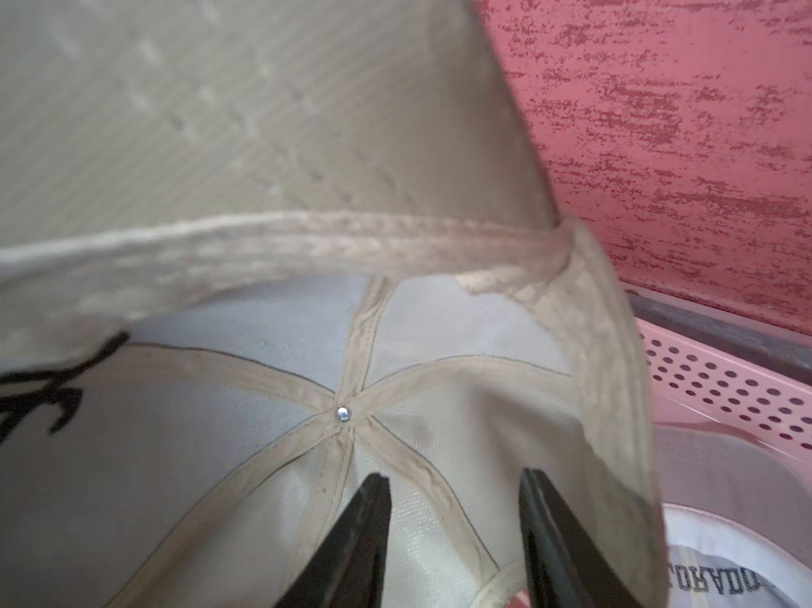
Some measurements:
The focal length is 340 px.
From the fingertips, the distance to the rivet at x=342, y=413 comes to 0.138m.
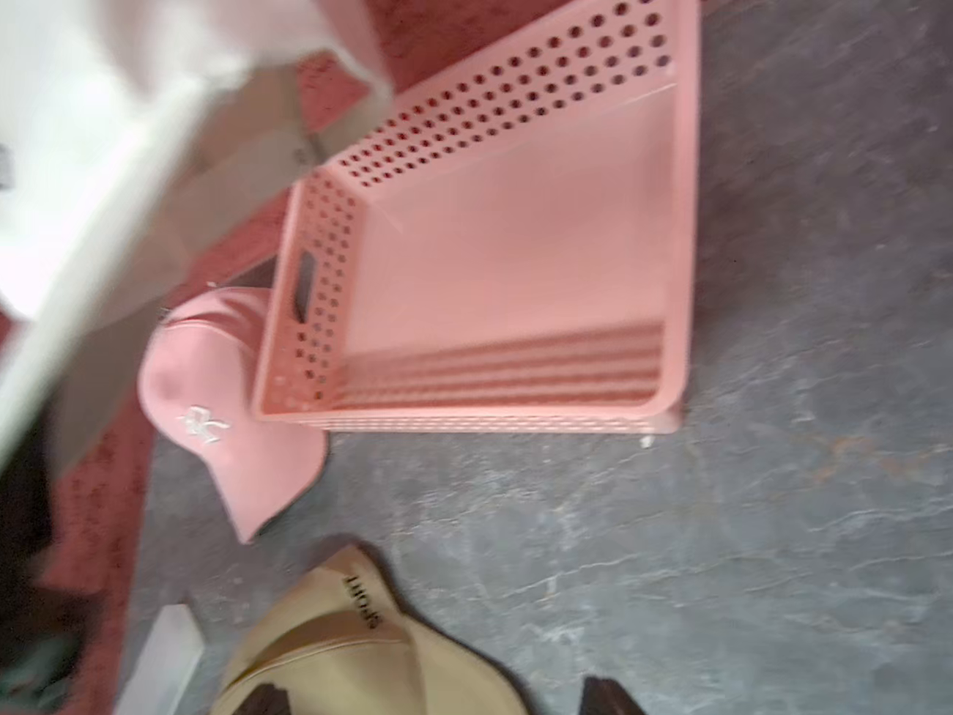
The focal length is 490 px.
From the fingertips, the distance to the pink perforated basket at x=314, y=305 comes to 0.422m.
